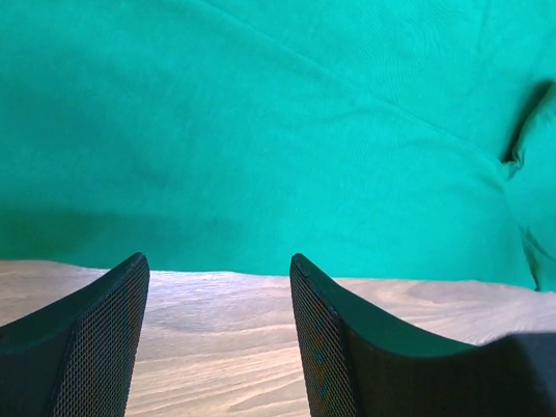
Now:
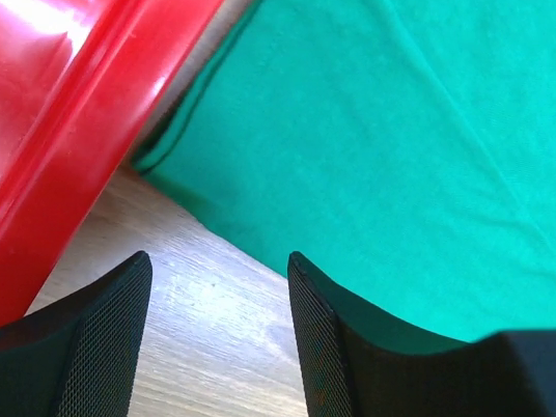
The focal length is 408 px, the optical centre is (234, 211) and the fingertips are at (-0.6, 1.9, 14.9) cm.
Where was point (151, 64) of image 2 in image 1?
out of view
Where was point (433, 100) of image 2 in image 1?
[208, 25]
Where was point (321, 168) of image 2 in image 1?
[117, 150]
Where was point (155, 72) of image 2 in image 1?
out of view
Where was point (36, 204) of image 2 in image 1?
out of view
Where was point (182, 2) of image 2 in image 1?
out of view
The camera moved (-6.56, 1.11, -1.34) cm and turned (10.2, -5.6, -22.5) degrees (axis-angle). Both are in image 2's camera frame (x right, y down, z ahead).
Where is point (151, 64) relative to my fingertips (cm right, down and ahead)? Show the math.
In image 1: out of view, so can't triangulate
Depth ≈ 13.4 cm
Right of the camera = (x - centre x) · depth / focal length = (151 - 234) · 13.4 / 408 = -2.7 cm
Down from the camera = (y - centre y) · depth / focal length = (64 - 211) · 13.4 / 408 = -4.8 cm
From the fingertips = (right, down, depth) - fingertips = (-2.7, -4.8, 13.4) - (-0.6, 1.9, 14.9) = (-2.1, -6.7, -1.5) cm
Between the fingers? no
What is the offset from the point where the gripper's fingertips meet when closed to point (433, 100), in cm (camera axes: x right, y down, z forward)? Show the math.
In image 1: (208, 25)
Lens distortion: small
Corrected for the turn = (208, 25) rotated by (-10.2, 5.6, 22.5) degrees = (303, 116)
Parallax in x = 303 - 433 = -130 px
Pixels from centre = 303 - 234 = 69 px
Depth = (focal length · move right - pixels from centre · move ahead) / parallax = (408 · (-6.56) - 69 · (-1.34)) / (-130) = (-2676.48 - (-92.46)) / (-130) = -2584.02 / (-130) = 19.9 cm
Right of the camera = (x - centre x) · depth / focal length = (433 - 234) · 19.9 / 408 = 9.7 cm
Down from the camera = (y - centre y) · depth / focal length = (100 - 211) · 19.9 / 408 = -5.4 cm
From the fingertips = (right, down, depth) - fingertips = (9.7, -5.4, 19.9) - (-0.6, 1.9, 14.9) = (10.3, -7.3, 5.0) cm
Between the fingers? no
